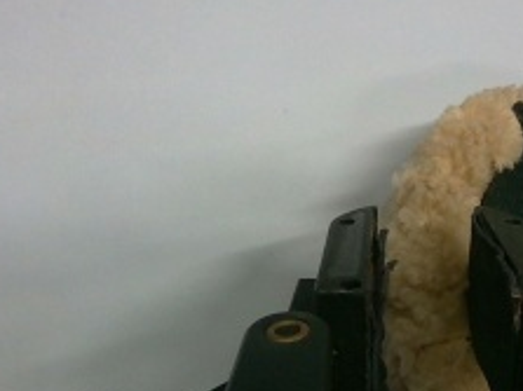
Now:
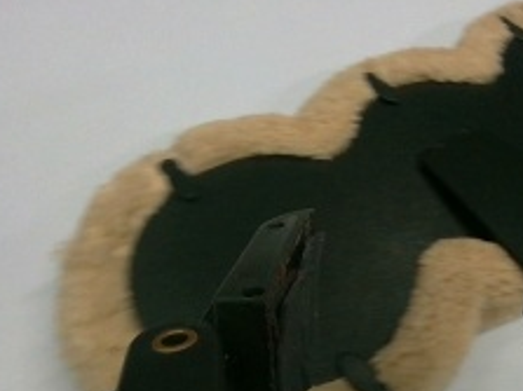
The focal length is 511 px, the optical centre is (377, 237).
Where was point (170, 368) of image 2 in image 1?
on the gripper
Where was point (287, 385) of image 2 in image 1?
on the gripper
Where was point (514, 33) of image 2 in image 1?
out of view
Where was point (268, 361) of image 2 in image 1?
on the gripper
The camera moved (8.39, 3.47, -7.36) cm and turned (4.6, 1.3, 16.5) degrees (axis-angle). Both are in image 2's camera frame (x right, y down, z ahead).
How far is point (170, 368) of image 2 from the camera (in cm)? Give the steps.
Match in image 1: it moves with the camera, so can't triangulate
Depth ≈ 6.5 cm
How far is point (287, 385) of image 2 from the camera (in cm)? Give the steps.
Match in image 1: it moves with the camera, so can't triangulate
Depth ≈ 8.1 cm
